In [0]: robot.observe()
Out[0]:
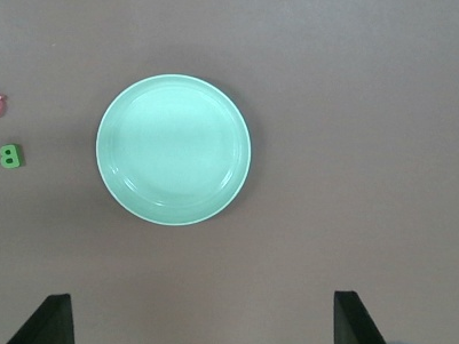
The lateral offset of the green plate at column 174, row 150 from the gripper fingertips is 2.4 inches left.
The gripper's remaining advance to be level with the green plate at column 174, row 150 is 16.8 inches.
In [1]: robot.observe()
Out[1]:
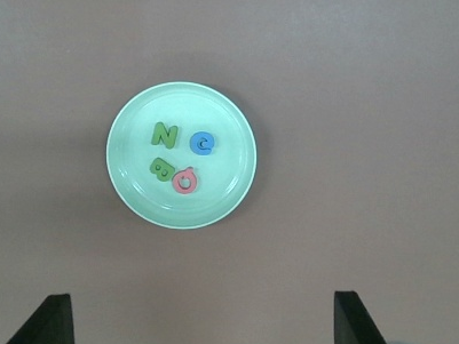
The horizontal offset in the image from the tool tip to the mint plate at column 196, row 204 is 1.4 inches left.
